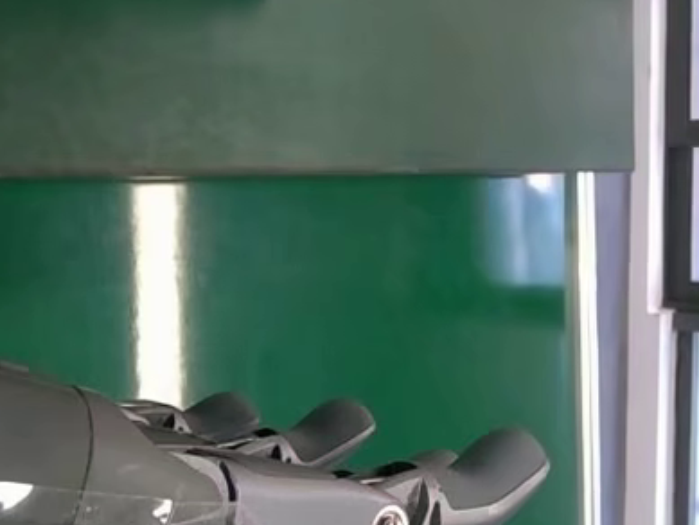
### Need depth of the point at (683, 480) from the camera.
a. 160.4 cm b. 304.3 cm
b.

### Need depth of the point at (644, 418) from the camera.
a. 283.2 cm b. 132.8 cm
a.

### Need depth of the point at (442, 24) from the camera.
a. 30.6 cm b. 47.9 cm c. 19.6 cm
b.

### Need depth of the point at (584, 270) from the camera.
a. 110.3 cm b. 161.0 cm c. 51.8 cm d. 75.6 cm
d.

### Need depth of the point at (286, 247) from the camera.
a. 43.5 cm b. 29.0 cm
a.

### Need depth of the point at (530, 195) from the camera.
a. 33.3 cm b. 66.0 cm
b.

